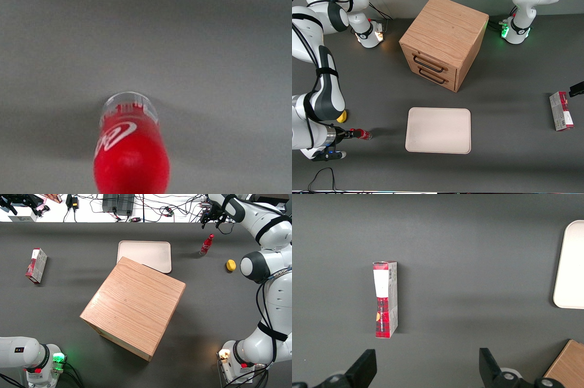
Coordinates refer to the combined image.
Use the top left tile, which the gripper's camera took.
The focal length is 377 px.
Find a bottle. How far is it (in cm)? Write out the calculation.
Location: (132, 171)
Edge pixels: (94, 180), (168, 180)
Size in the image = 168 - 94 = 74 px
Actual size: about 4.4 cm
Depth = focal length * actual size / size in the image = 377 * 4.4 / 74 = 22.4 cm
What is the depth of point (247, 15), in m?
0.326
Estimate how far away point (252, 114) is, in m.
0.349
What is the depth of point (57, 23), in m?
0.334
